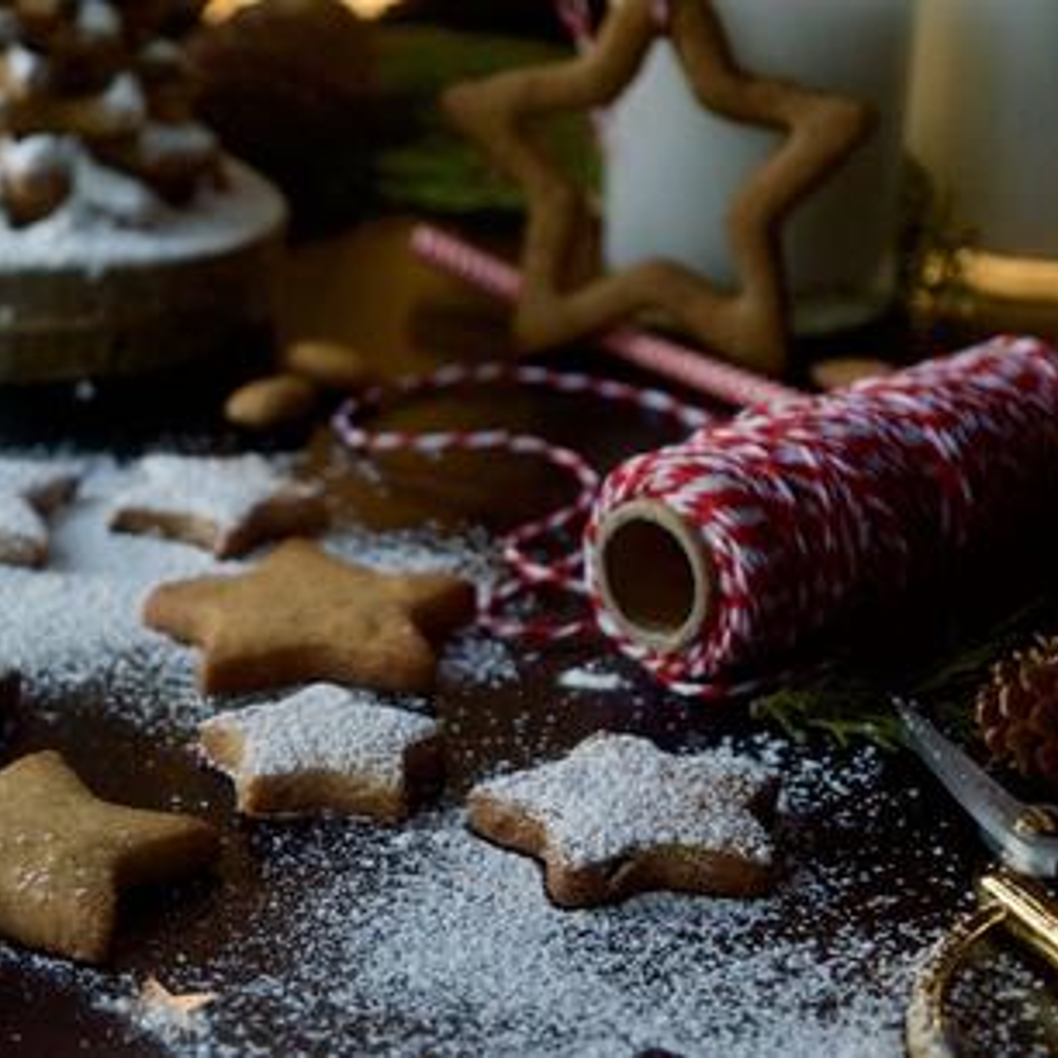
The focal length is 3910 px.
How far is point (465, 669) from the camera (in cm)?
77.5
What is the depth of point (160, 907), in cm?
69.6
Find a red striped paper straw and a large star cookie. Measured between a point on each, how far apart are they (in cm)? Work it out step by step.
Red striped paper straw: pixel (613, 340), depth ≈ 92.2 cm
Large star cookie: pixel (12, 859), depth ≈ 68.9 cm
Offset across the image ≈ 16.2 cm
Depth offset = 92.2 - 68.9 = 23.3 cm
Total distance = sqrt(offset across the image^2 + depth offset^2) = sqrt(16.2^2 + 23.3^2) = 28.4 cm
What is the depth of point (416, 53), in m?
1.056
